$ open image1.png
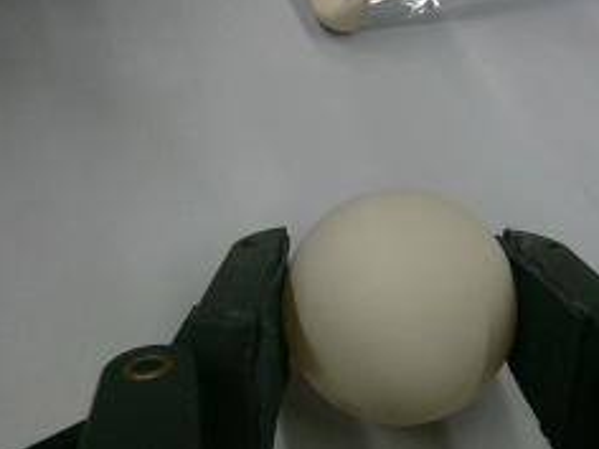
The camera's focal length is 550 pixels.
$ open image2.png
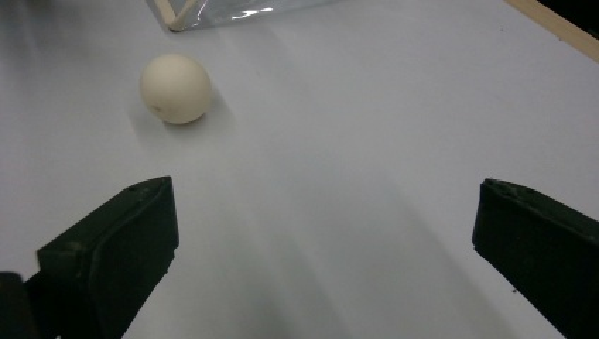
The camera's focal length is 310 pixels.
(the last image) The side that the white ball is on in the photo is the left.
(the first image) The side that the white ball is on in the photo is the right.
